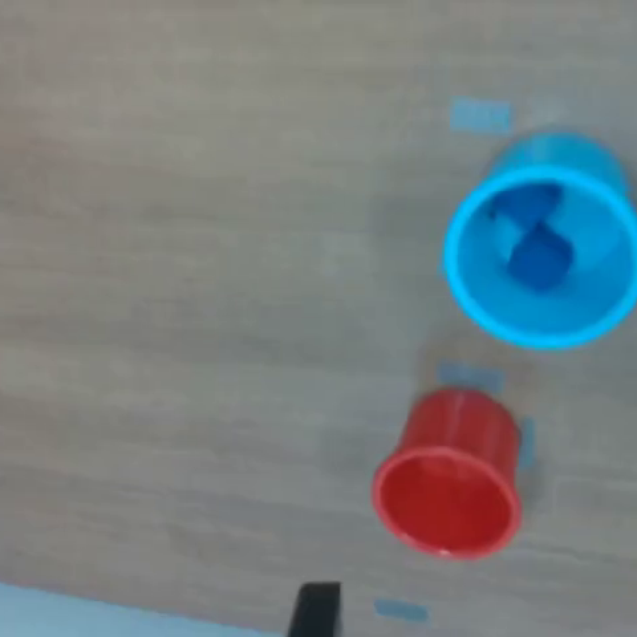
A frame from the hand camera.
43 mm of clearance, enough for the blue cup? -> nope
